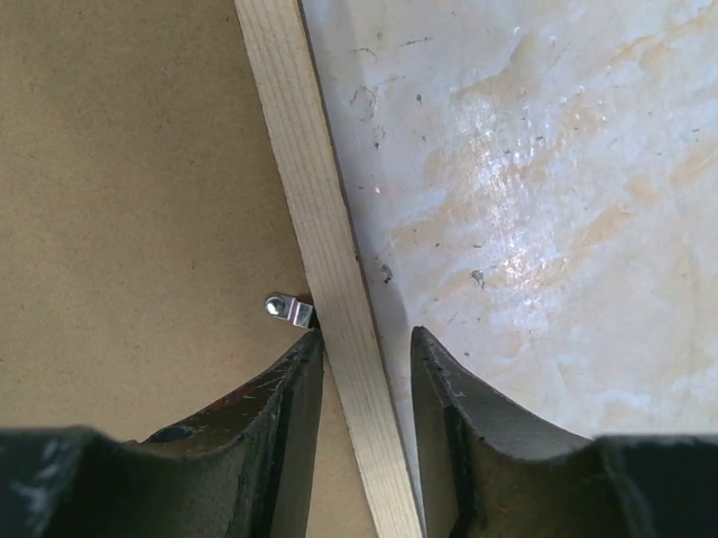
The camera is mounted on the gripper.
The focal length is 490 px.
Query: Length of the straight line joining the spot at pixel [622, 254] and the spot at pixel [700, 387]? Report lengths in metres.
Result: 0.063 metres
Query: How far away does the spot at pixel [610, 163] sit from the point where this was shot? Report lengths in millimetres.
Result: 147 millimetres
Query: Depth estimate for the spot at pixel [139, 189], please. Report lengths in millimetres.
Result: 143 millimetres
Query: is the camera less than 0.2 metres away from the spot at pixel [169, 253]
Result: yes
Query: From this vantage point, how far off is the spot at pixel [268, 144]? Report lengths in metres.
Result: 0.140 metres
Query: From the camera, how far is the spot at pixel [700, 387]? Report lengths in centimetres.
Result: 17.0 centimetres
